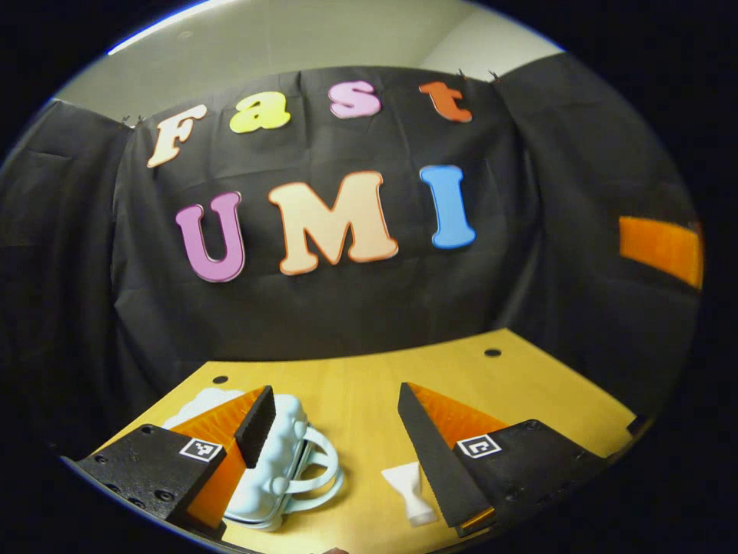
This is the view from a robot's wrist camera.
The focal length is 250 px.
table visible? yes
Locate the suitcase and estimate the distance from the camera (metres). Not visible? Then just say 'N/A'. (287, 455), 0.225 meters
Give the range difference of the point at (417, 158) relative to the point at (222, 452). 0.625 meters
